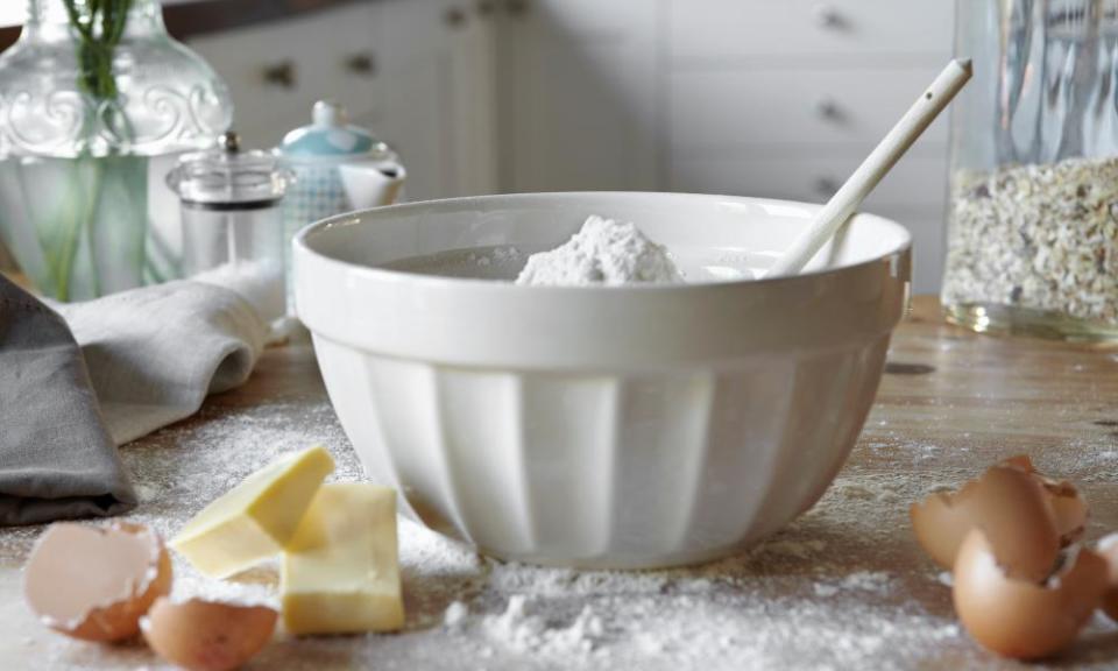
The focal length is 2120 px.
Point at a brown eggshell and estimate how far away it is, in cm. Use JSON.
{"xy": [1025, 601], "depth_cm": 73.9}
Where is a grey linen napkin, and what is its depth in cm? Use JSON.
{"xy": [164, 351], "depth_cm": 112.4}
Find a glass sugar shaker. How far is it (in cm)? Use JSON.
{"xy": [234, 221], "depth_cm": 136.2}
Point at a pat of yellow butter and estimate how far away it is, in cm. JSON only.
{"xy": [254, 515], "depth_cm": 78.0}
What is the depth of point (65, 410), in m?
0.979
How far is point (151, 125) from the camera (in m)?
1.421
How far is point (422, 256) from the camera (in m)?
0.927
